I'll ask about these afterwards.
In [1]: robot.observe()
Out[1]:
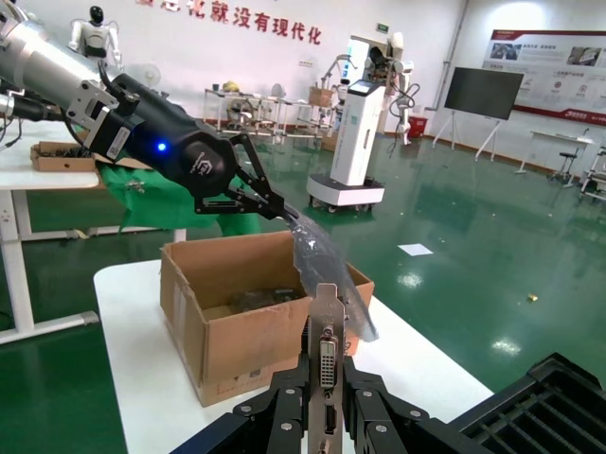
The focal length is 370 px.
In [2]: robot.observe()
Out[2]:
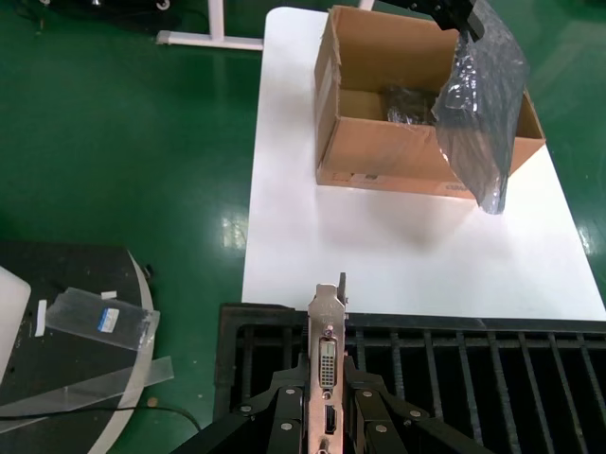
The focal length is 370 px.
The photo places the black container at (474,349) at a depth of 0.4 meters.
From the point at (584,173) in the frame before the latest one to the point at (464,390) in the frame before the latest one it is 6.7 meters.
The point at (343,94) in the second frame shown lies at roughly 0.7 meters from the camera.
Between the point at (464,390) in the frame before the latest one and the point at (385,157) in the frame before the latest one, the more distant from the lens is the point at (385,157) in the frame before the latest one.
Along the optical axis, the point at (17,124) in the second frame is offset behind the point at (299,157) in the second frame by 0.7 meters.
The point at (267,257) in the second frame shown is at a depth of 0.6 meters.
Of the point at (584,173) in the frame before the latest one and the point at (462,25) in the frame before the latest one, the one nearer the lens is the point at (584,173) in the frame before the latest one.
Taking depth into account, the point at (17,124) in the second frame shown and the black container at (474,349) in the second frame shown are 1.7 meters apart.
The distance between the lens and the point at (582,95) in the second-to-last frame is 5.7 meters.
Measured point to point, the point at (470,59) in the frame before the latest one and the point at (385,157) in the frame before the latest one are 2.8 meters apart.
